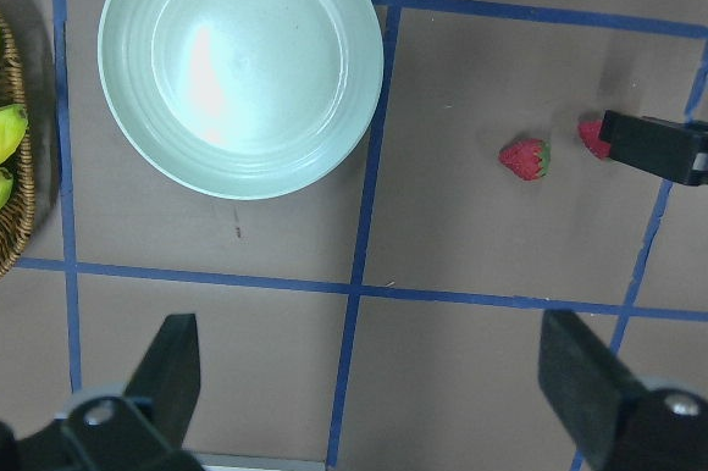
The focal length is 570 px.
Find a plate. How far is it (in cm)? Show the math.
Location: (241, 54)
Opposite edges: (97, 56), (382, 56)
Size in pixels = 382 - 97 = 285 px
Physical size ~ 19.6 cm
Distance = focal length * physical size / size in pixels = 570 * 19.6 / 285 = 39.2 cm
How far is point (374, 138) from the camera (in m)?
0.44
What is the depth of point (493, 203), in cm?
46.3
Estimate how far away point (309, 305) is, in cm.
49.3
